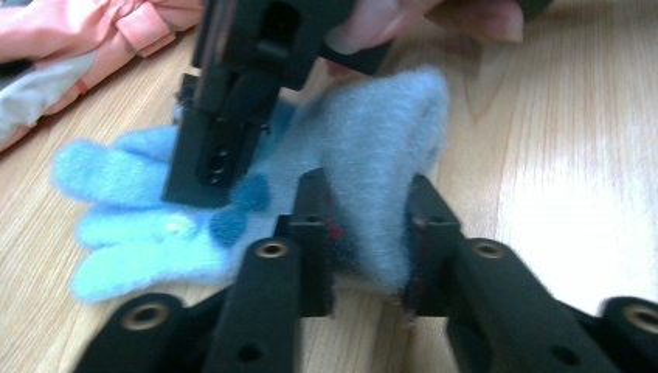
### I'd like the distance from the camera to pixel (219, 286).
10.1 cm

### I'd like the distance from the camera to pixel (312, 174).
9.6 cm

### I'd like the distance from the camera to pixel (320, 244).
7.4 cm

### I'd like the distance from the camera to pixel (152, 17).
17.4 cm

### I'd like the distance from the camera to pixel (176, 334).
5.6 cm

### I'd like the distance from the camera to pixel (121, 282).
9.1 cm

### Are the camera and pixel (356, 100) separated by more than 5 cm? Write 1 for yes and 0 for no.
1

